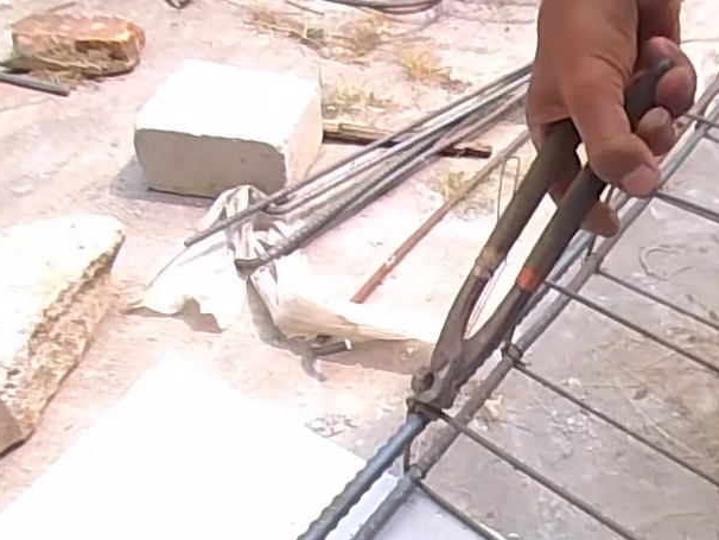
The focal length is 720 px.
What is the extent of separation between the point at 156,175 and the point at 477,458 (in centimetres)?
51.1

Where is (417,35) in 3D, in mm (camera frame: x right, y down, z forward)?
(98, -399, 1227)

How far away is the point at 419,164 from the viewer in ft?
3.02

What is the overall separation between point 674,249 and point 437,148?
315 mm

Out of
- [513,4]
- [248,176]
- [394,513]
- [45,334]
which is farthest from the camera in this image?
[513,4]

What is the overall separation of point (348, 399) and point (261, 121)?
354 millimetres

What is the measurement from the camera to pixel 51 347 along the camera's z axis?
642mm

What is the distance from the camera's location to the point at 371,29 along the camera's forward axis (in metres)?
1.23

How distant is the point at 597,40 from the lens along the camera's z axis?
365 millimetres

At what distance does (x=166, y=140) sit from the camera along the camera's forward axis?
2.746 feet

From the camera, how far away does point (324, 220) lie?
2.734ft

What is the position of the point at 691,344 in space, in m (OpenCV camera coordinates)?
(0.335, 0.075, 0.724)

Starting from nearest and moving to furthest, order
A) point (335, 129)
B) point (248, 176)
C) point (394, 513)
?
point (394, 513) → point (248, 176) → point (335, 129)

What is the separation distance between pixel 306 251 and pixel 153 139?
0.22m

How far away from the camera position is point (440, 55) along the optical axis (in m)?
1.18

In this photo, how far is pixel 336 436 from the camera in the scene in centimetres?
64.4

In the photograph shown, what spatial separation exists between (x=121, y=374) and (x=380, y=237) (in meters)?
0.33

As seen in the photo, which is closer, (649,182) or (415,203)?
(649,182)

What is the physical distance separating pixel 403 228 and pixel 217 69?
333 millimetres

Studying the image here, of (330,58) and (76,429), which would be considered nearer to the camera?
(76,429)

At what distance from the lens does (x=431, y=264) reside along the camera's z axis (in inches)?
31.81

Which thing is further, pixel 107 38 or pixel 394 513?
pixel 107 38

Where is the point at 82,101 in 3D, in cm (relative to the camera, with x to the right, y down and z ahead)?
(-40.0, -24.3, 104.7)
